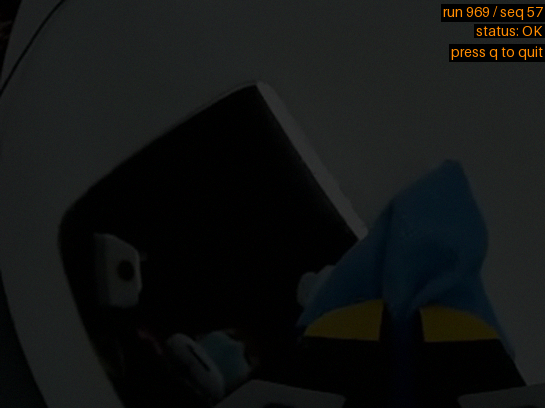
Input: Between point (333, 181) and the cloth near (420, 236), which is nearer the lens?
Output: The cloth near (420, 236)
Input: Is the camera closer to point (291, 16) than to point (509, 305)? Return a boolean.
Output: False
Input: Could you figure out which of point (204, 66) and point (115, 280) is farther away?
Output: Point (204, 66)
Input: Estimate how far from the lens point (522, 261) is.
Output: Approx. 119 millimeters
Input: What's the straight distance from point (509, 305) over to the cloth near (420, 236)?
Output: Approx. 66 millimeters
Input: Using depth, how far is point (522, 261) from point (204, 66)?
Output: Approx. 200 millimeters
